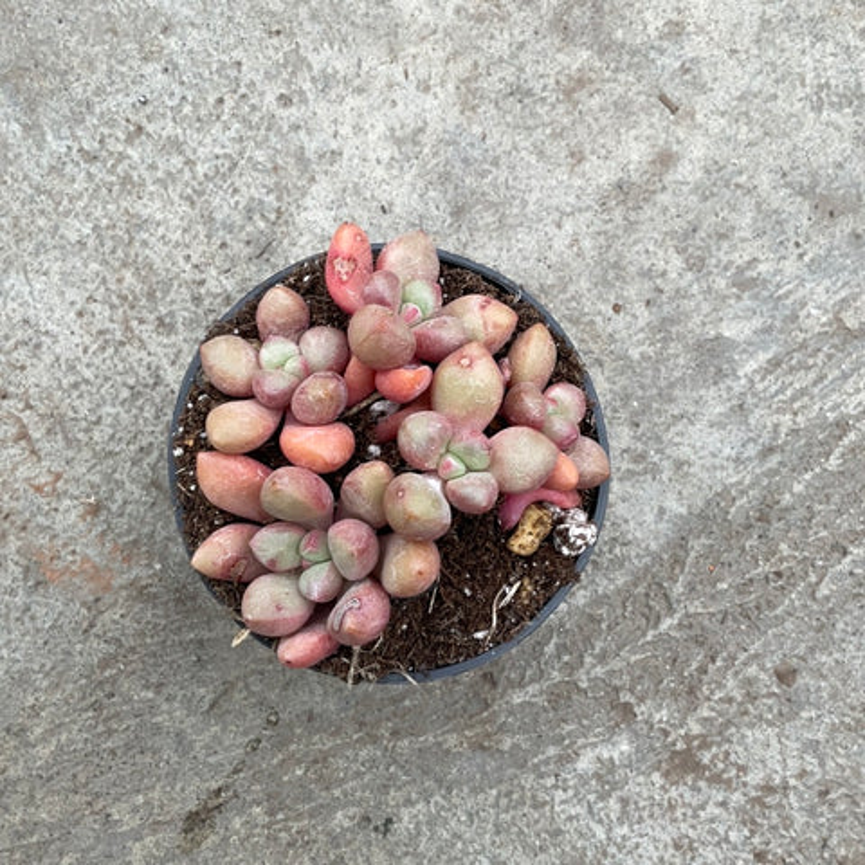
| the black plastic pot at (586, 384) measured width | 9 centimeters |
